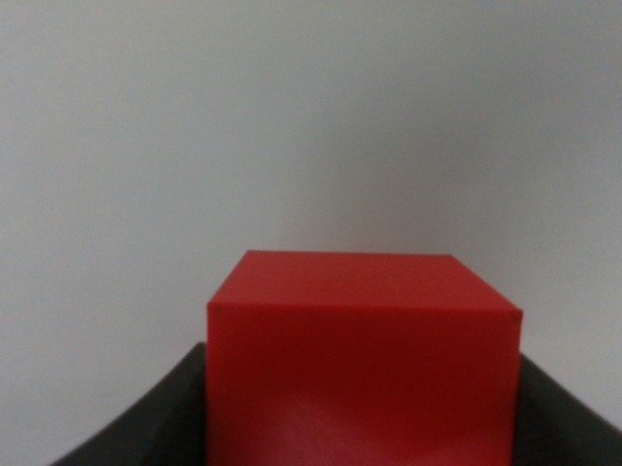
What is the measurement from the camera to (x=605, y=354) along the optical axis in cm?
17.9

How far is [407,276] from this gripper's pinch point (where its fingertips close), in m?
0.027

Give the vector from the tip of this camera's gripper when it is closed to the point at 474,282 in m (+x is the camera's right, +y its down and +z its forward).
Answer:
(0.026, -0.021, 0.003)

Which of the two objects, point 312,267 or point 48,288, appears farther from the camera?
point 48,288

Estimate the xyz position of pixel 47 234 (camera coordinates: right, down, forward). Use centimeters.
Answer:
(-7.9, 0.1, 17.7)

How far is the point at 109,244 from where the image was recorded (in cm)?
17.7

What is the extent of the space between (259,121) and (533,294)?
9.8 cm

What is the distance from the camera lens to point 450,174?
0.570 feet

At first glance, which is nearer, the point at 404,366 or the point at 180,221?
the point at 404,366

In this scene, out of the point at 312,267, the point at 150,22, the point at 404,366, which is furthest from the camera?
the point at 150,22

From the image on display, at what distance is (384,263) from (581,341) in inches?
3.02

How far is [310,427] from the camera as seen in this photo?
0.099 m

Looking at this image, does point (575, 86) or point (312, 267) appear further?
point (575, 86)

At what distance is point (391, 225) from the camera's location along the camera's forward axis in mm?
176

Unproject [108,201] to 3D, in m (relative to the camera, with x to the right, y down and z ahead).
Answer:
(-0.060, -0.009, 0.175)

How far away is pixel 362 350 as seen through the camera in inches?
3.83

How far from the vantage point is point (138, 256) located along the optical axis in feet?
0.582

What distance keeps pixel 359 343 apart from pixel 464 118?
9.8 cm

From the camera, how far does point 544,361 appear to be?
0.180 m

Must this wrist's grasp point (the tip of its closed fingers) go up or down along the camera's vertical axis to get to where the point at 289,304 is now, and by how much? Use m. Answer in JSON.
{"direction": "up", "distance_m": 0.019}

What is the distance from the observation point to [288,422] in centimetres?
9.9

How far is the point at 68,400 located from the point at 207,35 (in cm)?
11.9

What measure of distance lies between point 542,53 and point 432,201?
0.052 metres

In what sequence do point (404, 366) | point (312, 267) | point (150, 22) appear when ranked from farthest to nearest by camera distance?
point (150, 22)
point (312, 267)
point (404, 366)

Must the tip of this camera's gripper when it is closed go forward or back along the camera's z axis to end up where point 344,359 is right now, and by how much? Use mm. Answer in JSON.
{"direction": "back", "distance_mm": 21}

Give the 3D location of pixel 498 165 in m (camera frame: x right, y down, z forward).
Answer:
(0.055, -0.020, 0.173)

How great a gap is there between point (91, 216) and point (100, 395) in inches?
2.20
